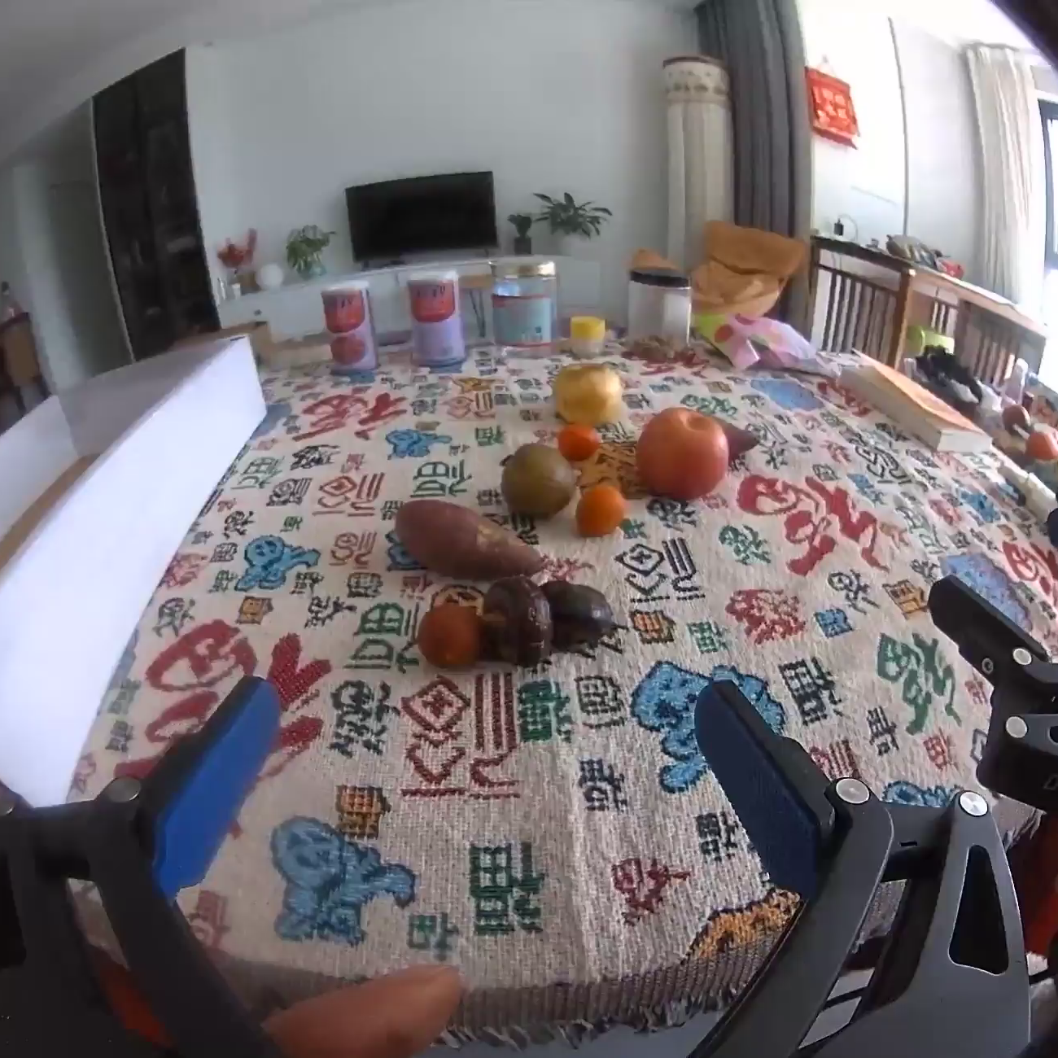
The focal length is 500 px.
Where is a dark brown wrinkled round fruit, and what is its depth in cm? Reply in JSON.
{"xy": [515, 622], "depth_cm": 22.2}
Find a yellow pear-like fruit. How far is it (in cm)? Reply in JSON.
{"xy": [588, 391], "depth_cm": 41.5}
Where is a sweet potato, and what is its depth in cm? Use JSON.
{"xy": [448, 538], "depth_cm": 27.6}
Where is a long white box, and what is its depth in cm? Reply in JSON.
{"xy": [59, 534], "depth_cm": 20.2}
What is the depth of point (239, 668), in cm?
24.5
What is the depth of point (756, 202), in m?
1.94
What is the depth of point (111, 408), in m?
0.48
